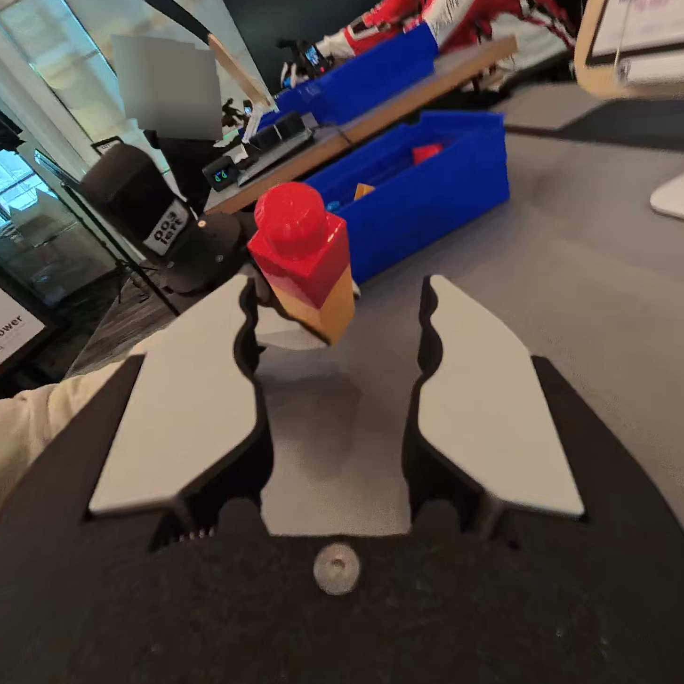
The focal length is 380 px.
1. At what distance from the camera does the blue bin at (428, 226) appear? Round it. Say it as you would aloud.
forty-five centimetres
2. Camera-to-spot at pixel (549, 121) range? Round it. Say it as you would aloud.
fifty-eight centimetres
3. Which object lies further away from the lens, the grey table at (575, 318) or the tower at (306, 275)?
the grey table
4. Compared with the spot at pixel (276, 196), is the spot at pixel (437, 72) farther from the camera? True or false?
true
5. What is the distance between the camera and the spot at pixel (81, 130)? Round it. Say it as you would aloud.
four hundred thirteen centimetres
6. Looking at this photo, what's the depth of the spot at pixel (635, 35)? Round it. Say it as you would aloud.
twenty-six centimetres
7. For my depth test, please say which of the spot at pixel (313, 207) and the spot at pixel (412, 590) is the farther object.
the spot at pixel (313, 207)
